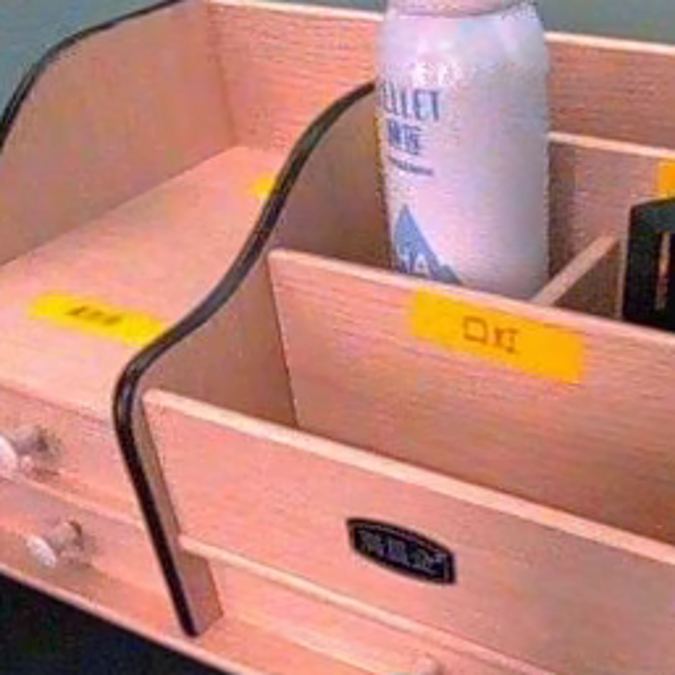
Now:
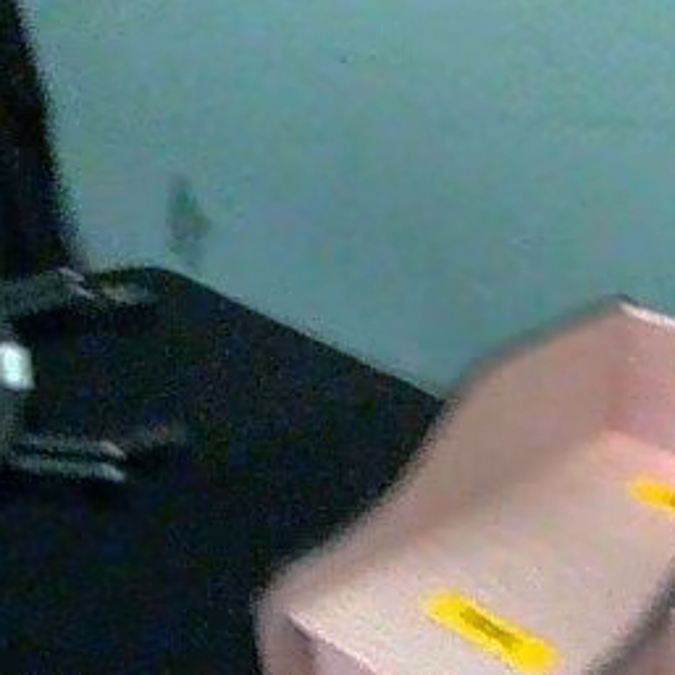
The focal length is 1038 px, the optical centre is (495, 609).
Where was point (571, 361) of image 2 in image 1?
[158, 55]
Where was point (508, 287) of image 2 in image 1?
hidden
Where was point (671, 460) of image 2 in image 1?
hidden
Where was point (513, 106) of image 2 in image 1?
out of view
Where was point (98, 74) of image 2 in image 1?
out of view
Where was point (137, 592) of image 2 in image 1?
out of view
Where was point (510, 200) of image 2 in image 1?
out of view
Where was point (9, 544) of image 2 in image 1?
out of view
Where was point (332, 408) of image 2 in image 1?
out of view
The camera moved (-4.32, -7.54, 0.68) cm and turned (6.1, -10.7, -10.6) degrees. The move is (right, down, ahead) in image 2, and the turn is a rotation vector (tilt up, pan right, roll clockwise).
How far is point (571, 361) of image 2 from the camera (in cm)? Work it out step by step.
Same point in image 1: (158, 55)
Lens distortion: too large to triangulate
Depth by eye ≈ 39.2 cm
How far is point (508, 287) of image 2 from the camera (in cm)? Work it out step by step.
Same point in image 1: hidden, so can't triangulate
Depth by eye ≈ 57.1 cm
